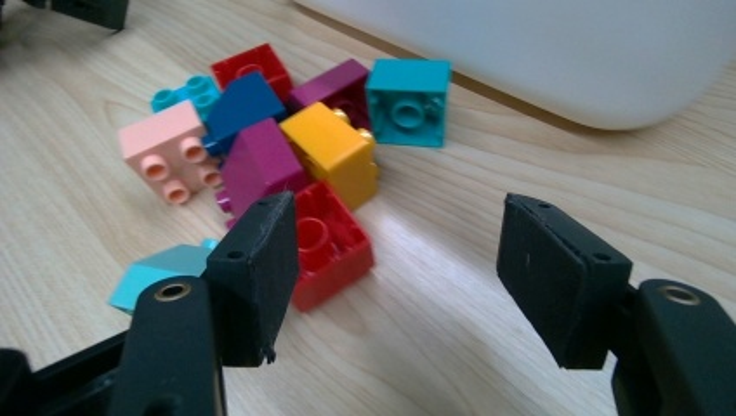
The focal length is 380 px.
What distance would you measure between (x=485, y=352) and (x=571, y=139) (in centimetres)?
10.1

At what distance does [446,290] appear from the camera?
0.430 feet

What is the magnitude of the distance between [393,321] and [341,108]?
0.300ft

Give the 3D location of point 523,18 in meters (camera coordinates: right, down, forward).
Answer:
(0.057, -0.070, 0.138)

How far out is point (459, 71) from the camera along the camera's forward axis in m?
0.18

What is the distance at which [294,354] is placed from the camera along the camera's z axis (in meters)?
0.12

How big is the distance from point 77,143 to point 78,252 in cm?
7.4

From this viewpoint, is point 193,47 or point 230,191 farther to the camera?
point 193,47

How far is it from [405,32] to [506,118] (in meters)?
0.07

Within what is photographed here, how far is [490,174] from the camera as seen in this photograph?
0.16 m

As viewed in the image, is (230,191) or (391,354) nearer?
(391,354)

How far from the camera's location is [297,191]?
0.13m

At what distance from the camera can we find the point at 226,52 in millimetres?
230

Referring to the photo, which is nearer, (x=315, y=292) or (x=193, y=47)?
(x=315, y=292)

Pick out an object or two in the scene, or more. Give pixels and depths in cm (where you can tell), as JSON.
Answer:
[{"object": "magenta brick", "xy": [259, 165], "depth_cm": 13.1}, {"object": "red brick", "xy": [335, 248], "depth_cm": 13.0}, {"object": "pink brick", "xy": [164, 151], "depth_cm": 14.7}, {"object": "teal brick", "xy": [408, 103], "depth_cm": 15.1}, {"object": "yellow brick", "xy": [335, 151], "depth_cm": 13.1}, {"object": "light turquoise brick", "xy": [162, 271]}]

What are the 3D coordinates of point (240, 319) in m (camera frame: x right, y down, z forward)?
(-0.023, 0.020, 0.069)

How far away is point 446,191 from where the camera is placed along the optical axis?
15.4 centimetres

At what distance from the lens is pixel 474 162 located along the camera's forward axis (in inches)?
6.33
